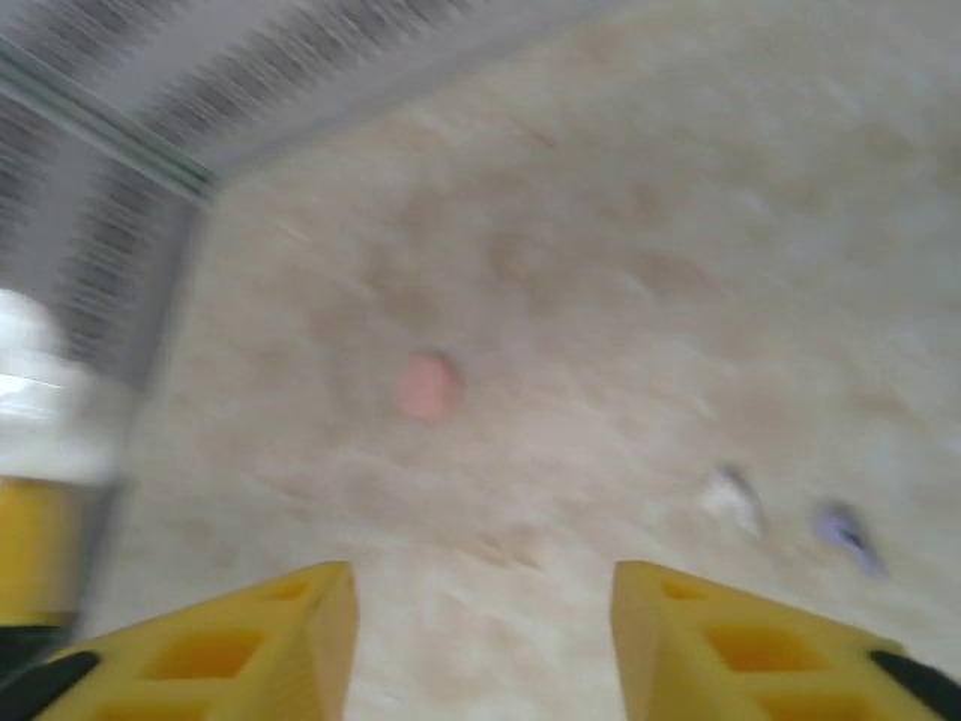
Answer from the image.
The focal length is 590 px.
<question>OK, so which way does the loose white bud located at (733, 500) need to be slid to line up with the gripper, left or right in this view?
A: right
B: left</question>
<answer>B</answer>
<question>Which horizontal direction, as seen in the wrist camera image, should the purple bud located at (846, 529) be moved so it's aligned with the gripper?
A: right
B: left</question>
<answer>B</answer>
